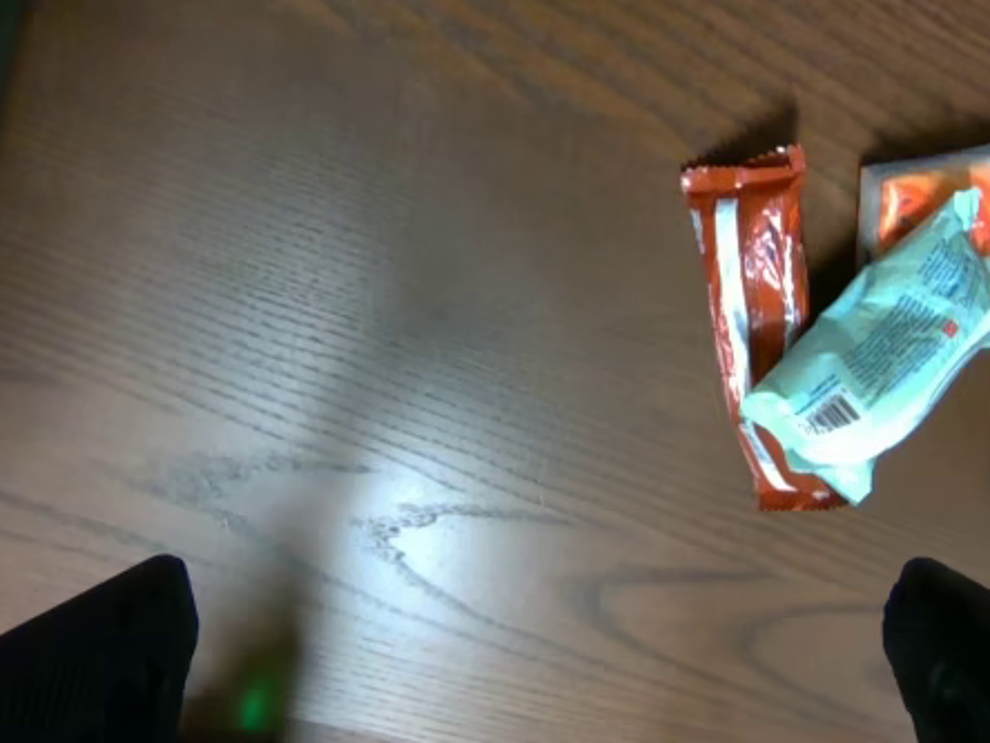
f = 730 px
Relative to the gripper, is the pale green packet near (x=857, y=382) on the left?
nope
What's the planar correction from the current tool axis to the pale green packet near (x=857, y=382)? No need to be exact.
right by 13 centimetres and down by 7 centimetres
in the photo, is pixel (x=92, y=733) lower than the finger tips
yep
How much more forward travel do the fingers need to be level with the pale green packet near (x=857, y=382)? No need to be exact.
18 centimetres
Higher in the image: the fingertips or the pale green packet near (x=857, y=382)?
the pale green packet near (x=857, y=382)
